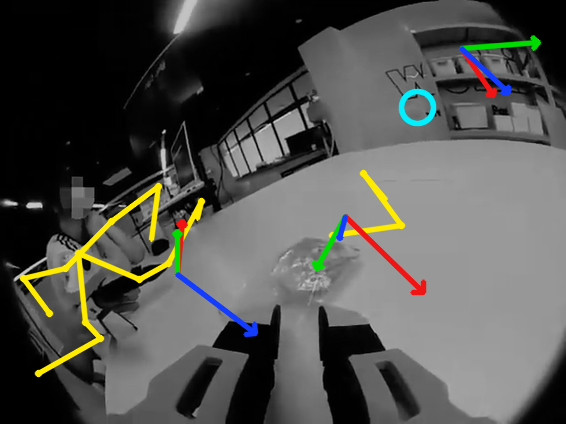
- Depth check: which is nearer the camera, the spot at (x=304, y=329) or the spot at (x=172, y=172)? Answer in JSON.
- {"value": "spot at (x=304, y=329)"}
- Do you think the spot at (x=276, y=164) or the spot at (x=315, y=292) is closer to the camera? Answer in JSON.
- {"value": "spot at (x=315, y=292)"}
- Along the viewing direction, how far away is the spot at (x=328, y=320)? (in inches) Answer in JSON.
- {"value_in": 3.4}
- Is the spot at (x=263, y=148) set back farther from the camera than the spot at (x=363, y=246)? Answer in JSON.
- {"value": true}
